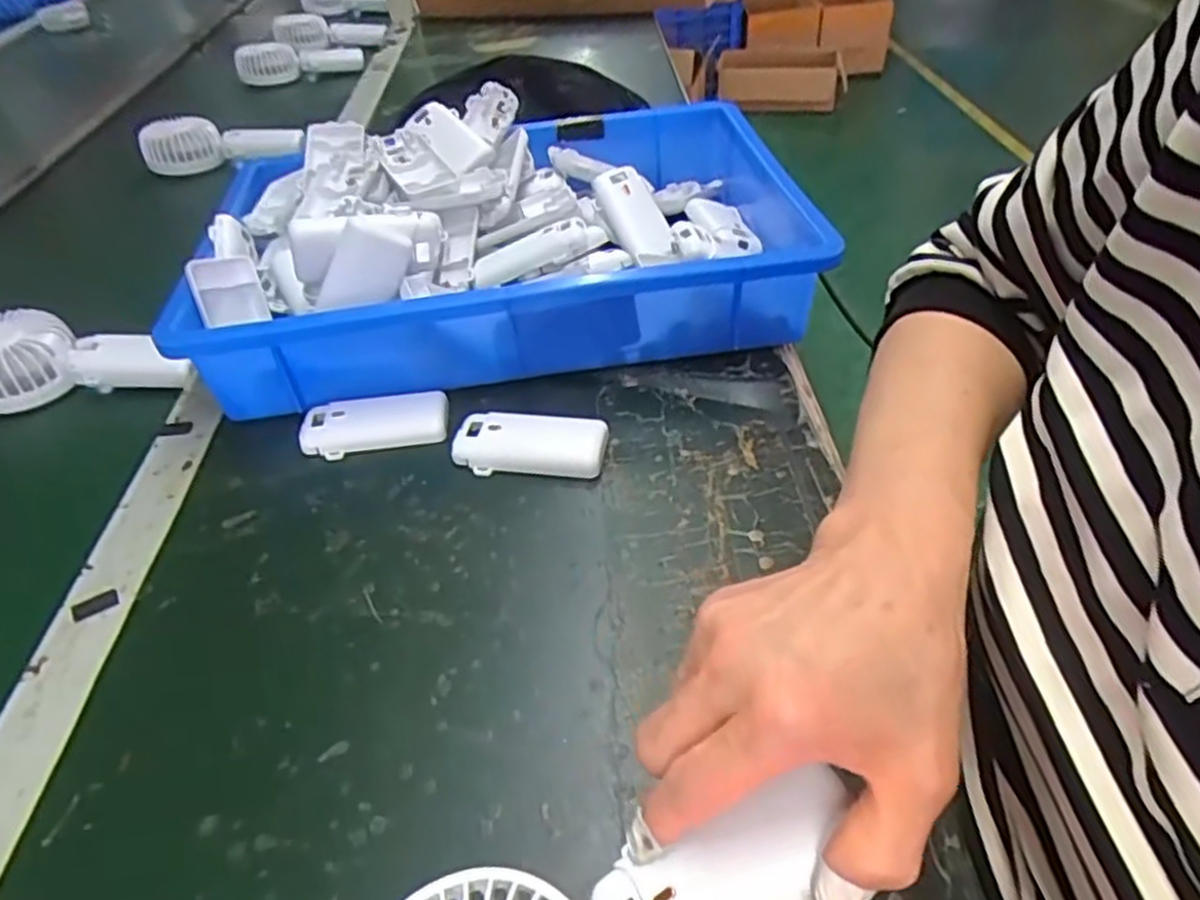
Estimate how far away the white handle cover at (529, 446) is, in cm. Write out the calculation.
Opposite edges: (452, 443), (607, 448)
Physical size ≈ 9.5 cm
Size in the image = √((607 - 452)² + (448 - 443)²) = 155 px
Focal length ≈ 750 px
Depth = focal length × physical size / size in the image = 750 × 9.5 / 155 = 46.0 cm
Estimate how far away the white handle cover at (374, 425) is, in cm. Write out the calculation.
Opposite edges: (298, 436), (448, 417)
Physical size ≈ 9.9 cm
Size in the image = √((448 - 298)² + (436 - 417)²) = 151 px
Depth = focal length × physical size / size in the image = 750 × 9.9 / 151 = 49.2 cm
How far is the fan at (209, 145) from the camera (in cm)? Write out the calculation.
Opposite edges: (141, 153), (303, 130)
Physical size ≈ 19.9 cm
Size in the image = √((303 - 141)² + (153 - 130)²) = 164 px
Depth = focal length × physical size / size in the image = 750 × 19.9 / 164 = 91.0 cm
